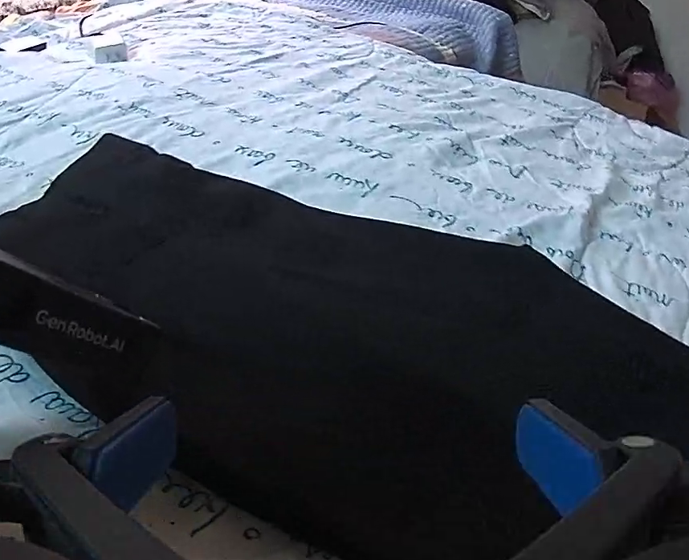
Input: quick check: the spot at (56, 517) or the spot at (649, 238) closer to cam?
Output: The spot at (56, 517)
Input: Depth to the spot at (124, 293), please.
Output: About 28.2 cm
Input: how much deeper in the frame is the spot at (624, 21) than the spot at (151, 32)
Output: About 137.2 cm
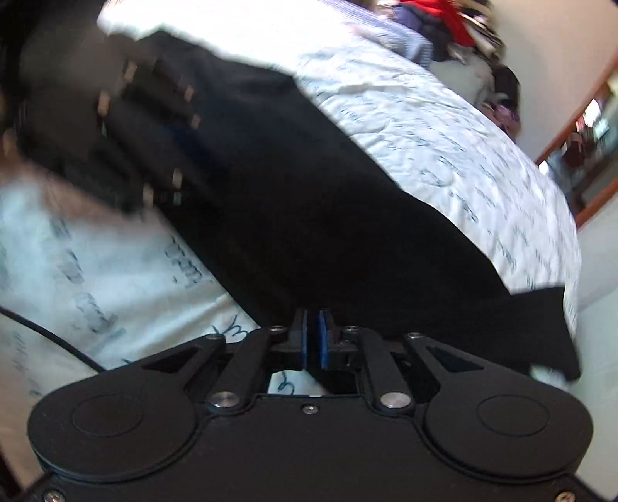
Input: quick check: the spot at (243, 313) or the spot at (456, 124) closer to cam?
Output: The spot at (243, 313)
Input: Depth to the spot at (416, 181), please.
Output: About 33.0 cm
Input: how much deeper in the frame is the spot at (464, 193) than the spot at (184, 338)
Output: About 18.9 cm
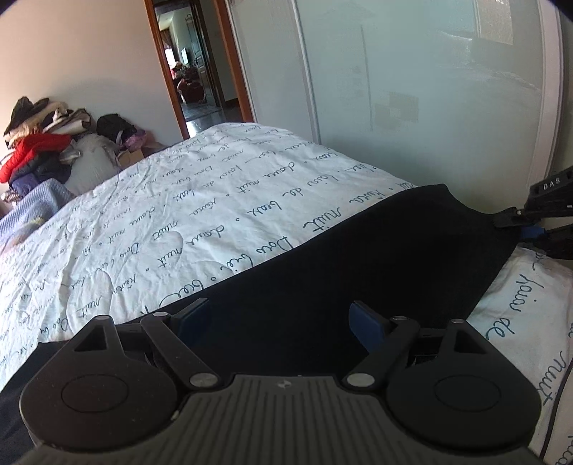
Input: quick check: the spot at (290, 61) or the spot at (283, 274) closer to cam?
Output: The spot at (283, 274)
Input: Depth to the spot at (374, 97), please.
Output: About 58.2 cm
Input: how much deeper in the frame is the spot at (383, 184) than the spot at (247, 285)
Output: About 9.2 cm
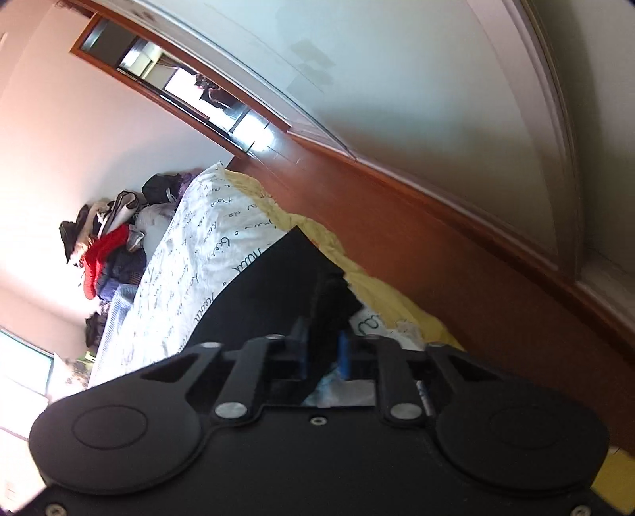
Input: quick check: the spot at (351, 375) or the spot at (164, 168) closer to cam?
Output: The spot at (351, 375)
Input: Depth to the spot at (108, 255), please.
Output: About 183.5 cm
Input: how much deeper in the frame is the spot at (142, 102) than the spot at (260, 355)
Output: About 187.0 cm
